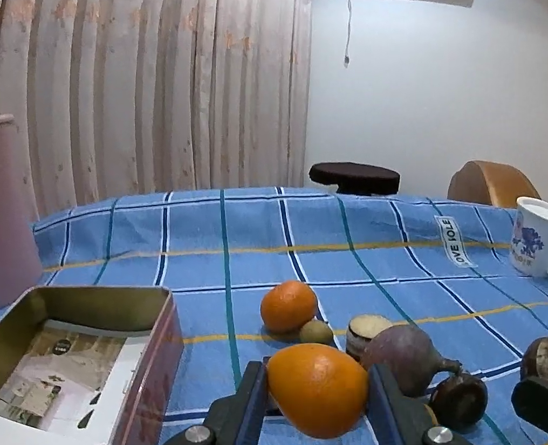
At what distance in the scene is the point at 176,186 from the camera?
56.84 inches

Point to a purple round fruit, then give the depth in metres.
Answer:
(401, 360), 0.170 metres

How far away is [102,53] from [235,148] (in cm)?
99.4

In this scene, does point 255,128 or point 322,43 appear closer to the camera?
point 255,128

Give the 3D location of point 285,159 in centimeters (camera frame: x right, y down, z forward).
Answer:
(7.4, -46.2, 241.6)

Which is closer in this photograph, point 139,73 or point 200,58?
point 139,73

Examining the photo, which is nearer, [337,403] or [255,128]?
[337,403]

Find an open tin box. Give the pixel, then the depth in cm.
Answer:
(150,341), 17.6 cm

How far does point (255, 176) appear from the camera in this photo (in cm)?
215.4

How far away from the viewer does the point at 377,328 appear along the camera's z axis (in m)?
0.218

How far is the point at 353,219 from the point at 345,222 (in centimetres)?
1.2

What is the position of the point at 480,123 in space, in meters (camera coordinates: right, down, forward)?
(1.534, -0.840, 2.123)

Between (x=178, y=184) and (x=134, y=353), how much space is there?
1.292 metres

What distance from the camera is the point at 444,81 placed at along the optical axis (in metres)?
2.154

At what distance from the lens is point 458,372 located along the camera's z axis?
0.160 meters

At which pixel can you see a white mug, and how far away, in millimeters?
(539, 238), 345 millimeters

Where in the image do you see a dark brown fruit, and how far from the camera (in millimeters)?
[460,400], 147 millimeters

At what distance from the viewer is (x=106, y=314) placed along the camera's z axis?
0.245 metres

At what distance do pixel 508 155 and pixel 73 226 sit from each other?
2.734 meters

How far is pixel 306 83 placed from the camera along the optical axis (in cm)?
246.5

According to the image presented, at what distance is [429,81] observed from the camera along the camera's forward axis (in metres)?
2.204

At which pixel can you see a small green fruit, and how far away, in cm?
(315, 331), 23.1 cm
